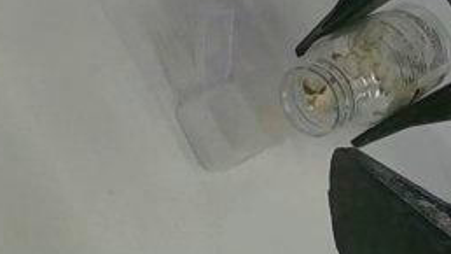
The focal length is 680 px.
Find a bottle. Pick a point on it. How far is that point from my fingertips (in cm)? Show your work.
Where the fingertips would meet: at (142, 164), depth ~ 14.9 cm
Bottle: at (362, 72), depth ~ 31.5 cm
Forward = object depth - fingertip depth = 31.5 - 14.9 = 16.6 cm
Right of the fingertips ~ 9.9 cm
Down from the fingertips ~ -2.1 cm
Total distance = sqrt(forward**2 + right**2 + down**2) = sqrt(16.6**2 + 9.9**2 + (-2.1)**2) = 19.4 cm
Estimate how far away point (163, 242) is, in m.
0.302
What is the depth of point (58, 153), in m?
0.285
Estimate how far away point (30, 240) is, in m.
0.261
